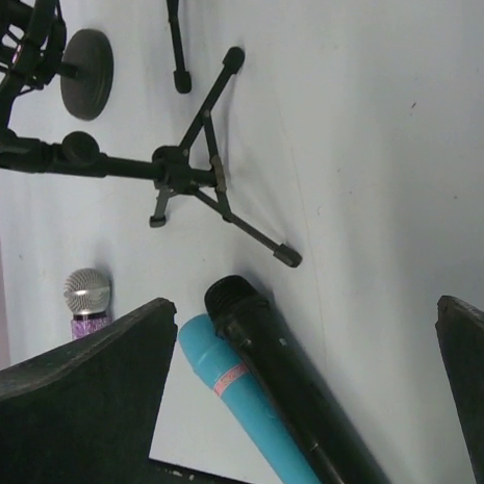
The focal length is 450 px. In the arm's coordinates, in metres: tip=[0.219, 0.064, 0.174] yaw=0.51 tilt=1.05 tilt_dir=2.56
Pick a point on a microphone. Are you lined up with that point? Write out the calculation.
Microphone: pixel (87, 284)
Spot straight below the gripper: (472, 276)
Gap right in the picture ≈ -0.423 m
Gap up in the picture ≈ -0.025 m
Picture right, in the arm's axes = (cos(yaw), sin(yaw)) = (cos(0.51), sin(0.51)) = (0.873, 0.488)
Picture up, in the arm's axes = (-sin(yaw), cos(yaw)) = (-0.488, 0.873)
Move = gap right × picture right + gap up × picture up = -0.423 × (0.873, 0.488) + (-0.025) × (-0.488, 0.873) = (-0.357, -0.228) m
Target = tip + move = (0.219, 0.064) + (-0.357, -0.228) = (-0.138, -0.164) m
Length of the move = √((-0.357)² + (-0.228)²) = 0.424 m
Lined up (within 0.02 m)? 0.424 ≥ 0.02, so no
